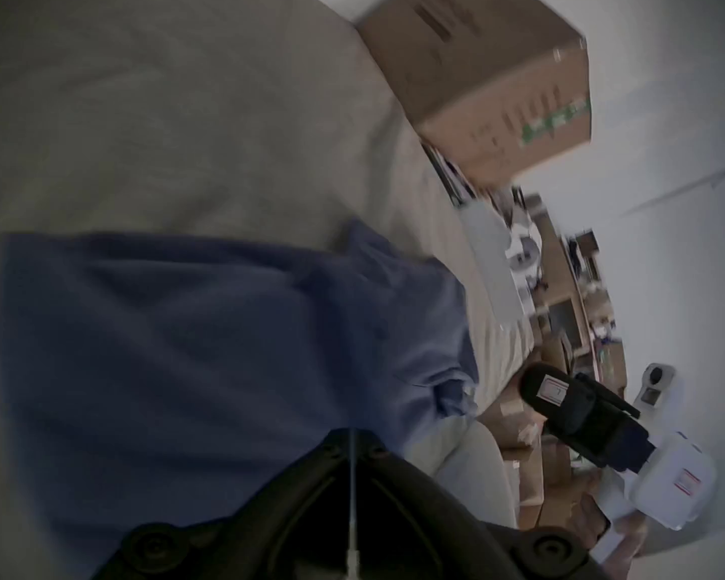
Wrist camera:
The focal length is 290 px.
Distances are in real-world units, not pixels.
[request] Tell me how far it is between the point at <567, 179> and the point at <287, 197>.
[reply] Somewhere around 2.930 meters.
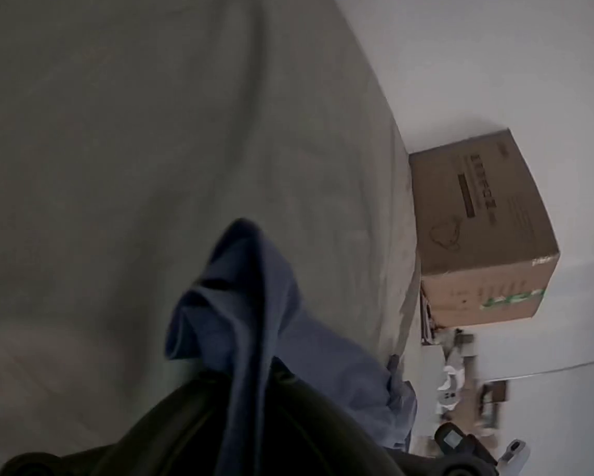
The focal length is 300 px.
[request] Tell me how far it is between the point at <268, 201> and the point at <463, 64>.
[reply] Somewhere around 1.067 meters.
